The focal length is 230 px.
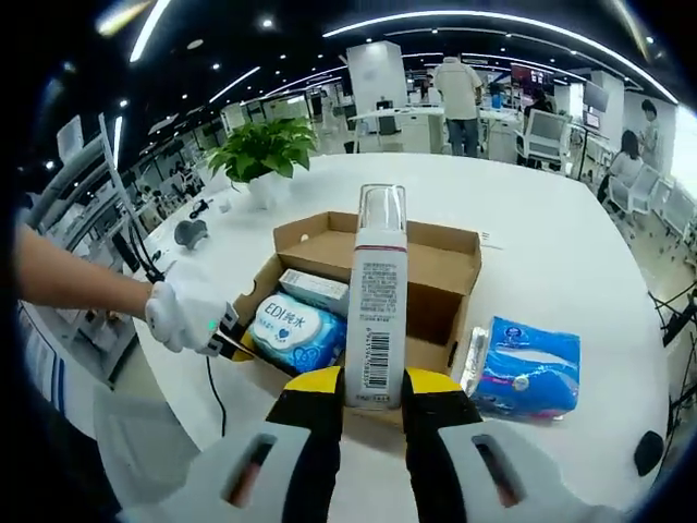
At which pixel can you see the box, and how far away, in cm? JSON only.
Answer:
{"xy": [437, 267], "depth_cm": 30.4}

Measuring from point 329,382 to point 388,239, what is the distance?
72 millimetres

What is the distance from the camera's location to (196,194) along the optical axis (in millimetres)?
1599

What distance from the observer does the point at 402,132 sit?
2763mm

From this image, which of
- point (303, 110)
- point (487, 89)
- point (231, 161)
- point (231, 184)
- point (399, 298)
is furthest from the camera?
point (303, 110)

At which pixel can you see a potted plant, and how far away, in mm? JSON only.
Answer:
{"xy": [267, 146], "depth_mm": 581}

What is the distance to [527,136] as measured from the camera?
1558mm

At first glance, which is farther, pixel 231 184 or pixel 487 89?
pixel 487 89

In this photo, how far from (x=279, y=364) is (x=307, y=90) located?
6.516 m

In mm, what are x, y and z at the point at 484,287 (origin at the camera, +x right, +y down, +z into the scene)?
(194, 34, 345)

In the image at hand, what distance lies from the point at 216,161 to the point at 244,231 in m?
0.261

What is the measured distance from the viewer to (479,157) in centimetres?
248.2

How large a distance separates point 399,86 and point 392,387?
5.974 meters

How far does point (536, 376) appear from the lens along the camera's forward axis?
16.8 centimetres

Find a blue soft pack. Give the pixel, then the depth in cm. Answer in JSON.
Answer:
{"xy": [527, 372], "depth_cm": 17.6}

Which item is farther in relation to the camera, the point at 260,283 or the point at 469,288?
the point at 260,283

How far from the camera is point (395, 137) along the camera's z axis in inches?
150.68

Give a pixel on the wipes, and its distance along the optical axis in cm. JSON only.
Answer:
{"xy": [294, 328], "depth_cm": 27.2}

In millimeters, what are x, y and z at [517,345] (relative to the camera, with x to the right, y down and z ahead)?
(166, 87, 202)

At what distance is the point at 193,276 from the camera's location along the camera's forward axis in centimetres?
16.9

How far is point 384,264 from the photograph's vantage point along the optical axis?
0.107 meters

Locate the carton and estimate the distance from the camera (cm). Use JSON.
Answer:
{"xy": [314, 289], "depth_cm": 31.3}

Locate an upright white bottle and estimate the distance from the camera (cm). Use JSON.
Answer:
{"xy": [376, 304], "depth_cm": 10.3}
